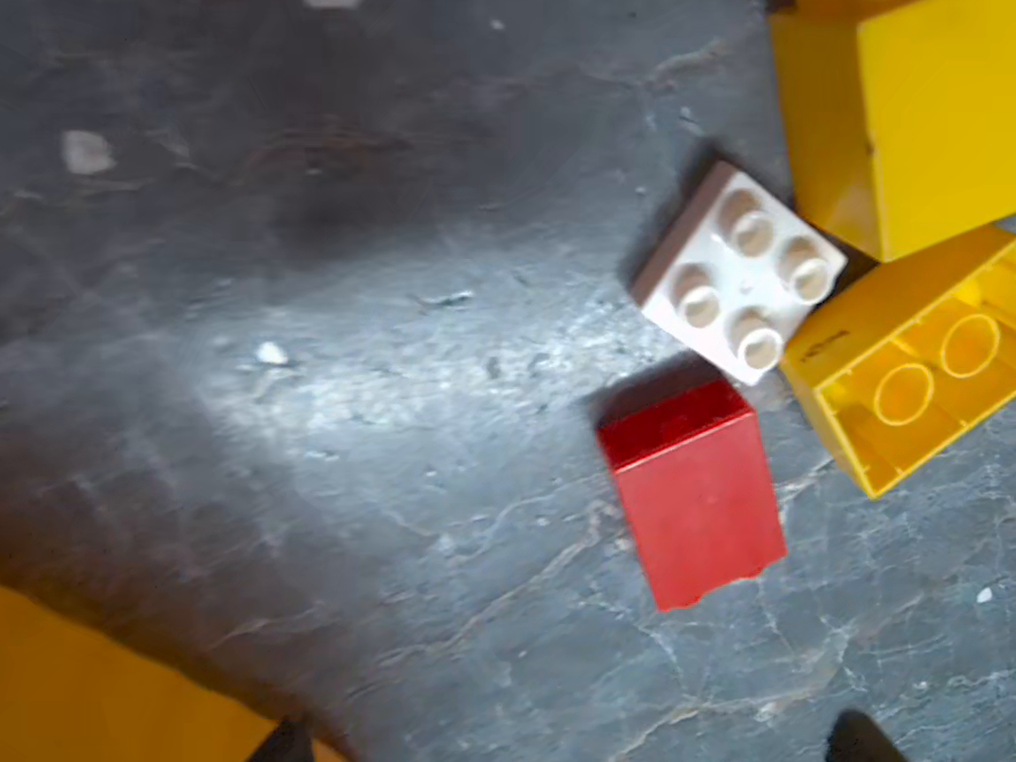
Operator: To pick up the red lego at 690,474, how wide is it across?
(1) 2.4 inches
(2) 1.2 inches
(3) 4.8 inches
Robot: (2) 1.2 inches
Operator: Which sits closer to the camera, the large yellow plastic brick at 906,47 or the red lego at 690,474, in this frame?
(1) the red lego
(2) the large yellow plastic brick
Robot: (2) the large yellow plastic brick
